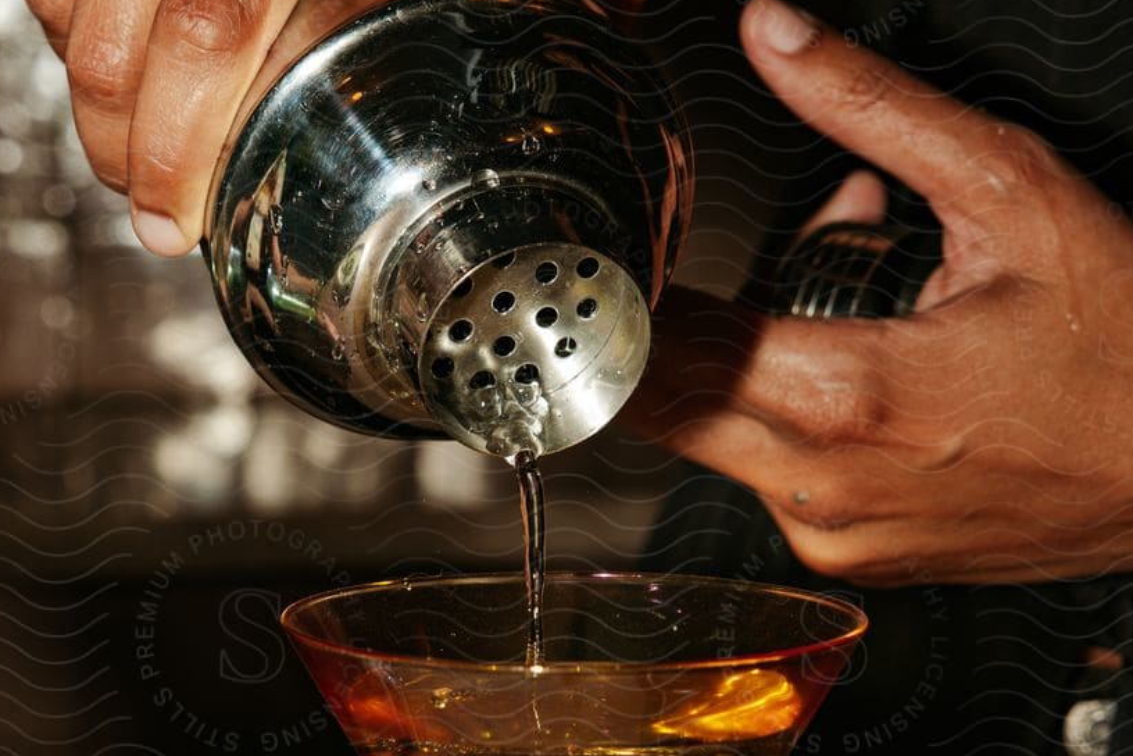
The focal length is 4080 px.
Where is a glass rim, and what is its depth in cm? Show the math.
Position in the image: (558, 580)
Endpoints: (279, 620), (864, 624)
Apparent span = √((864 - 279)² + (624 - 620)²) = 585 px
True span ≈ 10.7 cm
Distance = focal length · true span / apparent span = 4080 · 10.7 / 585 = 74.6 cm
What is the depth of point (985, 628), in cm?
114.0
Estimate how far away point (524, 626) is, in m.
0.780
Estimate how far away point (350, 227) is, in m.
0.753
